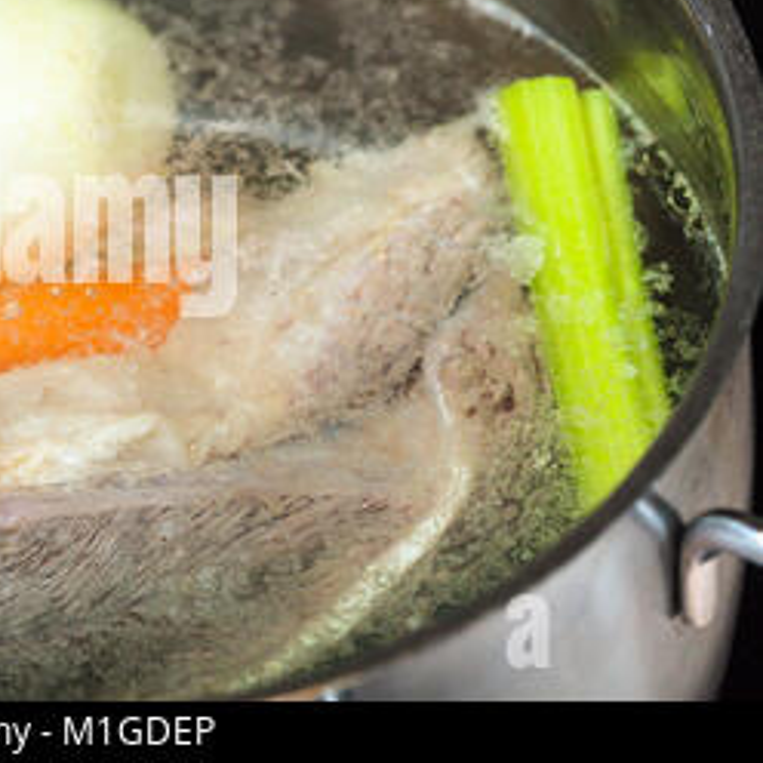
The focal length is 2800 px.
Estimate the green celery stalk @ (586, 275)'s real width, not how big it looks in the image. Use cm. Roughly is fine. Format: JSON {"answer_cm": 2}
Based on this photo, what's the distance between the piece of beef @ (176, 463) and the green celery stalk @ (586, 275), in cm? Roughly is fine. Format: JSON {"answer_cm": 9}
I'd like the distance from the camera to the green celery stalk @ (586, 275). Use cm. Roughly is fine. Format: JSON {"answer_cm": 52}
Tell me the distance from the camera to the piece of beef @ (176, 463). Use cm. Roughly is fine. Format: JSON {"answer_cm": 48}
